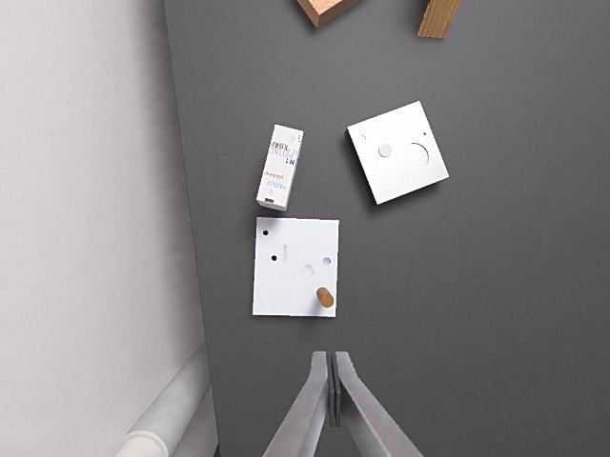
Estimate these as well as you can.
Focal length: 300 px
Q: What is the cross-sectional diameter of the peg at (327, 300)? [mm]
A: 21
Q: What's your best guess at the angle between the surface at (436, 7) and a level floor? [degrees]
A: 60
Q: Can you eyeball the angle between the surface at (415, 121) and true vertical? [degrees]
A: 90
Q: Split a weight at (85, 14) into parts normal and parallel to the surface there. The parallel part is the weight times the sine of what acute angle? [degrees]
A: 90
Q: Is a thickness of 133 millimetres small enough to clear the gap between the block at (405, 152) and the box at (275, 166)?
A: No
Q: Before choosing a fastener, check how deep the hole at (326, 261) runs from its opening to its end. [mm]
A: 8
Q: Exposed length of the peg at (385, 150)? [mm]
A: 6
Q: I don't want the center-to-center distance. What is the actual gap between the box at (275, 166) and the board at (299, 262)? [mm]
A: 13
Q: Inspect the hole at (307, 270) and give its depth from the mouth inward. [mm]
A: 4
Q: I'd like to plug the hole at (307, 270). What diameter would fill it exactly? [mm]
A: 22
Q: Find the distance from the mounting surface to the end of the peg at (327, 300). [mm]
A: 66
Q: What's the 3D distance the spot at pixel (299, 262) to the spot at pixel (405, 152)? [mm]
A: 261
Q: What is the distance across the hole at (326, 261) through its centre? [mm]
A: 14
